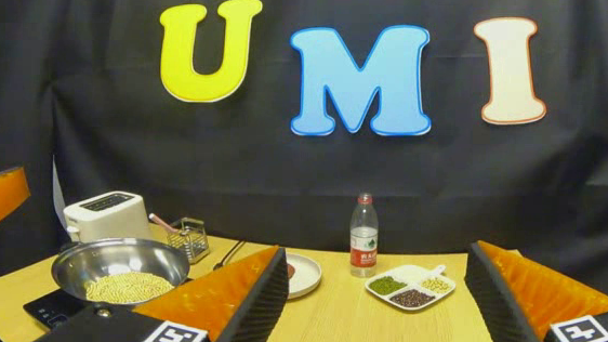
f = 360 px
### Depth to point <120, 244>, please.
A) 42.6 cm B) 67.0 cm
B)

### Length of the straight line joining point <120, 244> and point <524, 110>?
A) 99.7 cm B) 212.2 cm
A)

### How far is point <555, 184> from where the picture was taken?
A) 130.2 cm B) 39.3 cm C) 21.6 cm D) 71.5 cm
D)

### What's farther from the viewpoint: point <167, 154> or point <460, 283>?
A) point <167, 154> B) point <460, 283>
A)

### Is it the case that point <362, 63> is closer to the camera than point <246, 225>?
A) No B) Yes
B)

